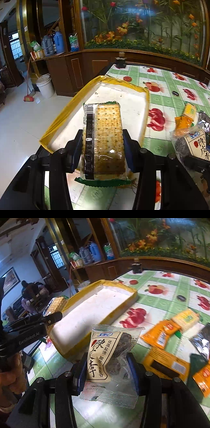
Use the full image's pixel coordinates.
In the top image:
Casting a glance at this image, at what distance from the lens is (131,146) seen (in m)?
0.09

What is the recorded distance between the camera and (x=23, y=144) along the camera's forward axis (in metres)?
0.94

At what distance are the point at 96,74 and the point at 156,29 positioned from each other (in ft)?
3.55

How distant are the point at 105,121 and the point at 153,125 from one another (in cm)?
18.9

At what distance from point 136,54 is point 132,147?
1.23m

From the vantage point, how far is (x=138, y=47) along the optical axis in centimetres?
106.3

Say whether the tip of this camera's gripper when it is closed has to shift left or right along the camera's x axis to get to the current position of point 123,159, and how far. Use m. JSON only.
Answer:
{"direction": "right", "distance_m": 0.023}

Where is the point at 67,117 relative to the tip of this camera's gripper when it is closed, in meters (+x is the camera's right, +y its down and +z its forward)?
(-0.091, -0.004, 0.109)

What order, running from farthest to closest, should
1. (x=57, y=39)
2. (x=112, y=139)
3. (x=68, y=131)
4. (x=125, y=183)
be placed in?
1. (x=57, y=39)
2. (x=68, y=131)
3. (x=112, y=139)
4. (x=125, y=183)

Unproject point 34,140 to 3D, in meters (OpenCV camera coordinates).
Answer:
(-0.914, 0.462, 1.004)

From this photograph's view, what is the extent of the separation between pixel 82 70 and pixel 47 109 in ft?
2.77

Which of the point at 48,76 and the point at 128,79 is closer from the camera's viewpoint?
the point at 128,79

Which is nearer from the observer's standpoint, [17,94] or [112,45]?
[112,45]

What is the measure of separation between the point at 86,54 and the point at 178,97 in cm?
124.9

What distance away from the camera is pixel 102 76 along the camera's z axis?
0.35 meters

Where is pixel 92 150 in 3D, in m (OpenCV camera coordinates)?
(-0.013, 0.047, 0.095)

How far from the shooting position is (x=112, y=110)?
0.13 meters

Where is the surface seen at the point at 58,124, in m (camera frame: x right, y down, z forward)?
(-0.107, 0.046, 0.210)

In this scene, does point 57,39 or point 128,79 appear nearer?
point 128,79

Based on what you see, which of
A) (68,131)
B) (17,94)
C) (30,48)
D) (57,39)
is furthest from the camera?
(17,94)

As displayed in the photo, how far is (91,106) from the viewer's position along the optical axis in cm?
12.8

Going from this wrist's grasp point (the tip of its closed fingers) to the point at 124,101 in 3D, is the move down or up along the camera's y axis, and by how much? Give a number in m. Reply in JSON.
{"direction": "up", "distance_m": 0.049}

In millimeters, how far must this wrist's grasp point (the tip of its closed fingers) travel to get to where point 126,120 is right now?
143

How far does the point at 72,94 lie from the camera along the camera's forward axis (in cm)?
158.2

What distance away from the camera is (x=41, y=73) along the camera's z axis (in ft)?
5.30

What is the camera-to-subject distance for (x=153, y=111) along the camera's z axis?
11.19 inches

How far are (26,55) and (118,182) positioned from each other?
2.29 metres
